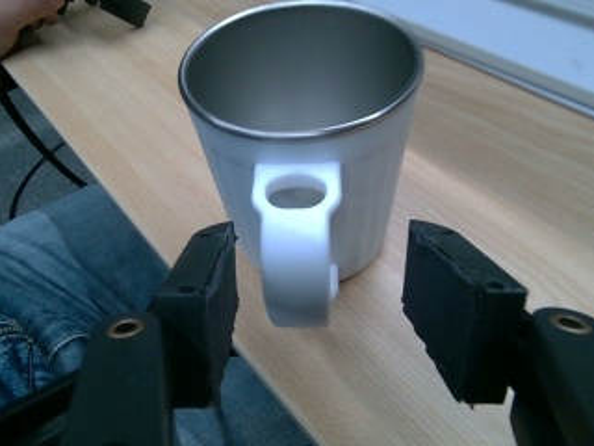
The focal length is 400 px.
pixel <561, 86> camera range = 10.4 inches.
pixel <23, 183> z distance from camera = 46.0 inches.
which nearer pixel <195, 216> or pixel <472, 25> = Pixel <195, 216>.
